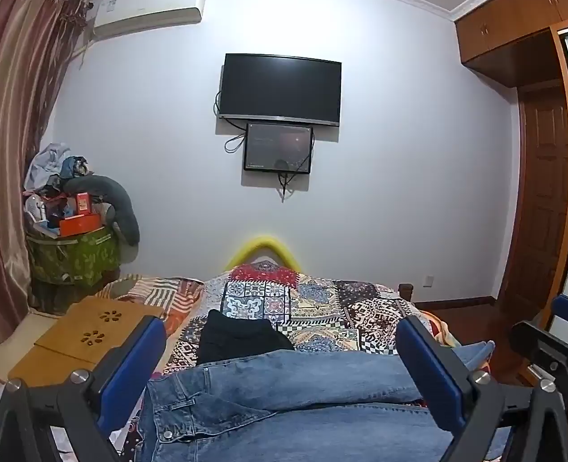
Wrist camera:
- If I'm looking through this camera, how far away is the point at <69, 226>? A rough figure will do. Answer in a sentence.
- The camera is 1.1 meters from the point at <69, 226>.
- The point at <211, 226> is it farther from camera than the point at <199, 377>? Write 1 for yes and 0 for no.
- 1
- What's the camera's distance to the point at <485, 110>? A rough figure will do. Tell me briefly.
- 1.7 meters.
- Let me check the distance from the point at <167, 89> to the point at <69, 226>. A rough figure will do. Answer in a sentence.
- I get 1.0 meters.
